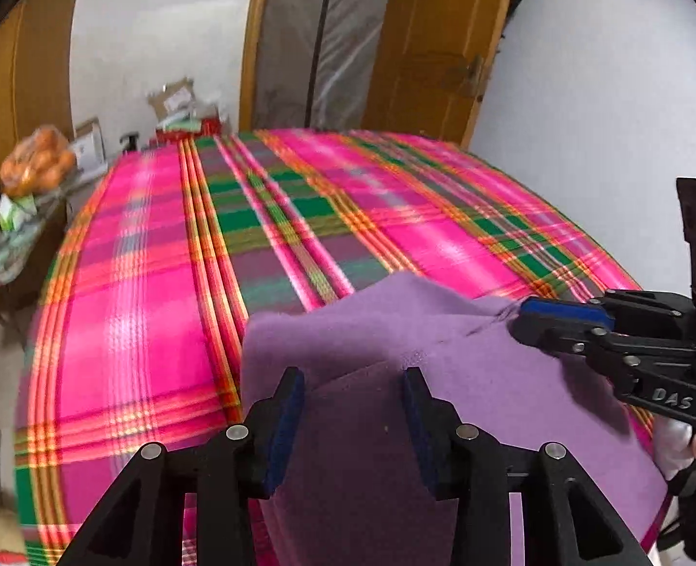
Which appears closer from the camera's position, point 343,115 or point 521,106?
point 521,106

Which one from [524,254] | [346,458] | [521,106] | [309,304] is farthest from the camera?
[521,106]

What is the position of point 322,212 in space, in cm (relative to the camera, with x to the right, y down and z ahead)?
(-2.6, -7.0, 29.1)

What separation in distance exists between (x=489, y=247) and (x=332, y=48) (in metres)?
1.842

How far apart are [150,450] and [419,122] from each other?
4.911 feet

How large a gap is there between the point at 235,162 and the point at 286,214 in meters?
0.170

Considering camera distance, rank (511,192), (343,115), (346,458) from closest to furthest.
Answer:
(346,458), (511,192), (343,115)

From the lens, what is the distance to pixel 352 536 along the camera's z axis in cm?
7.9

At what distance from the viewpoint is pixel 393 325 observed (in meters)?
0.156

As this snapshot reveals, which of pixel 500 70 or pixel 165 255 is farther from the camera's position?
pixel 500 70

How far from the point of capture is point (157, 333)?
16.0cm

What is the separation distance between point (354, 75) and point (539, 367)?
6.712ft

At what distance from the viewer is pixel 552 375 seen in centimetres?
14.1

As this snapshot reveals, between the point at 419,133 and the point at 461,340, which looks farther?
the point at 419,133

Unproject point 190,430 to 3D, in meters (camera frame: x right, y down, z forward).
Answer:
(-0.080, 0.073, 0.122)

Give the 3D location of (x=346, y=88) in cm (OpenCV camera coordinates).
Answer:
(-2.0, -127.5, 167.1)

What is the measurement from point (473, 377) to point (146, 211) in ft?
1.077

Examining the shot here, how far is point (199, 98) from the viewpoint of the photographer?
115.4cm

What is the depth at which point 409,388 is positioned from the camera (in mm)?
103

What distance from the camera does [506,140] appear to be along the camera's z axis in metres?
1.074

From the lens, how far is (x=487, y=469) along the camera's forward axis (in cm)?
5.7

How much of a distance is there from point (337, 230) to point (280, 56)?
1.744 meters

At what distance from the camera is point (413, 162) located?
0.468 m
